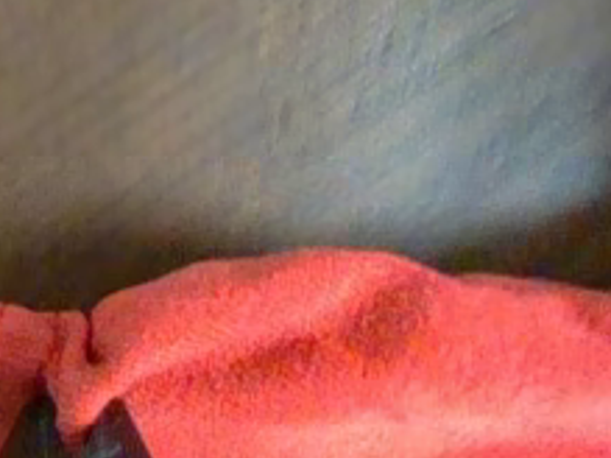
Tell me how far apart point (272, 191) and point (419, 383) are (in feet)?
0.10

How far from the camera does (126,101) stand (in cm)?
11.5

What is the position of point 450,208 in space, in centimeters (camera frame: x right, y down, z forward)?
(1.9, -0.3, 13.1)

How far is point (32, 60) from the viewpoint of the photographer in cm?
11.0

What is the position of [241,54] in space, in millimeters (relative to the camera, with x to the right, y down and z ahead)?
(-8, -23, 120)

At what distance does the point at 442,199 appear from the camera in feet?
0.43

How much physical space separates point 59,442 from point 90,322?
3.2cm

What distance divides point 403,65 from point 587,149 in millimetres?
29

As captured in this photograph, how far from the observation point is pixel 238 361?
4.63 inches

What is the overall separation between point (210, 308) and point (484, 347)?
36 mm

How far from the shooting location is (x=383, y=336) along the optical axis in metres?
0.12

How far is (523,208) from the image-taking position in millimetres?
135

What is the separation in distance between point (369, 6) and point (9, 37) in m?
0.05

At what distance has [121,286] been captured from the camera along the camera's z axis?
11.7cm

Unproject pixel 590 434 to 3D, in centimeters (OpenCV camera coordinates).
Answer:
(3.7, 2.7, 13.8)

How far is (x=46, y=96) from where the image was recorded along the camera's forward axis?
4.38 inches

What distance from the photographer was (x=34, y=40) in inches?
4.33
